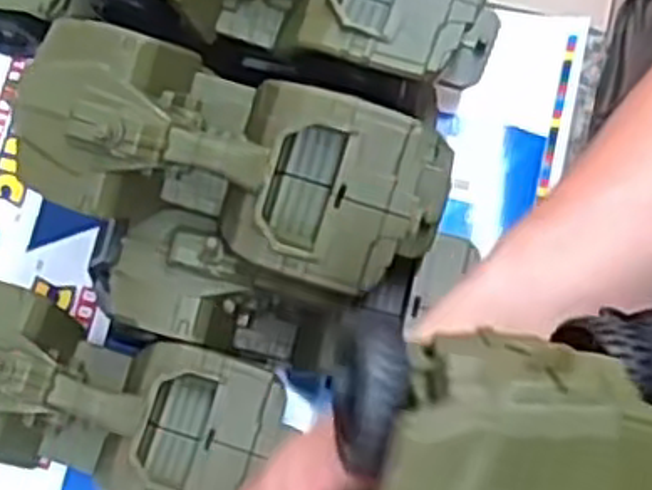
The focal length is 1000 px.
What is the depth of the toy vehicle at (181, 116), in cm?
43.9
